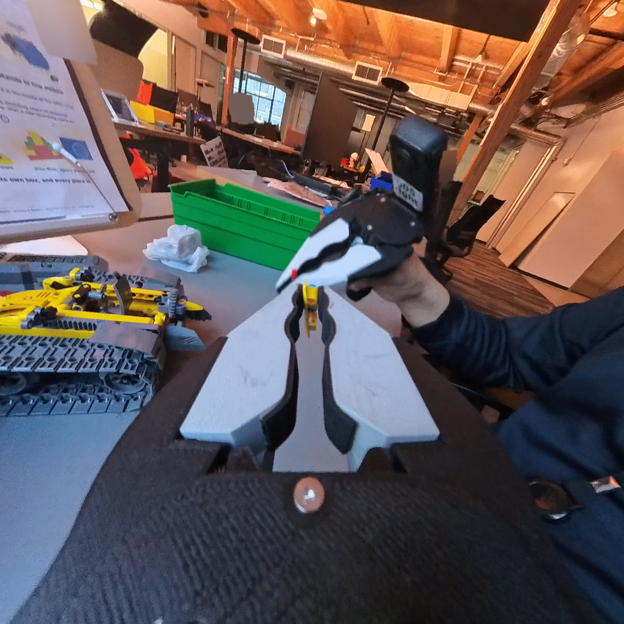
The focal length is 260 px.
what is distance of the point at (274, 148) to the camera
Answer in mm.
3013 millimeters
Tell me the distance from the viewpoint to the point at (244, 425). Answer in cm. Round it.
7 centimeters
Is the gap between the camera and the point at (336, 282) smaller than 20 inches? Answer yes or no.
yes
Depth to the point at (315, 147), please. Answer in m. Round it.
1.32 meters
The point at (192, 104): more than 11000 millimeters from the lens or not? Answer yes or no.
no
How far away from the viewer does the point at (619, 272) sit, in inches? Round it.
167 inches
